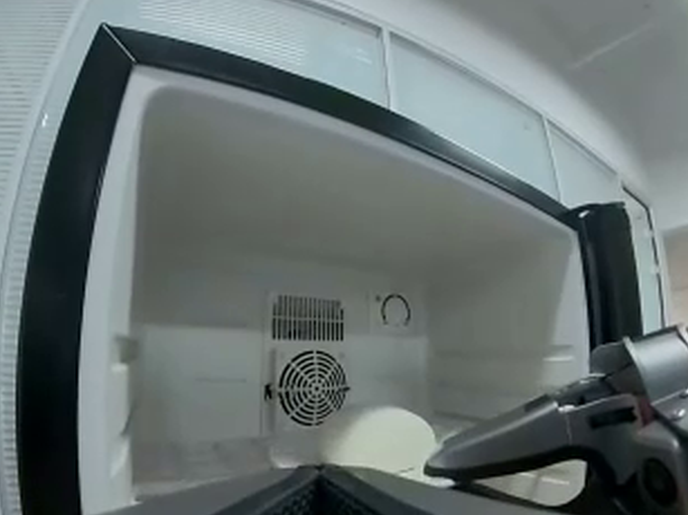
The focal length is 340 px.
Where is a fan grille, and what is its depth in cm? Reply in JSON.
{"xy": [310, 381], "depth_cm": 34.8}
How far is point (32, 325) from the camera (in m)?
0.09
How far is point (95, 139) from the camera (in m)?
0.10
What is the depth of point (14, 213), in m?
0.60
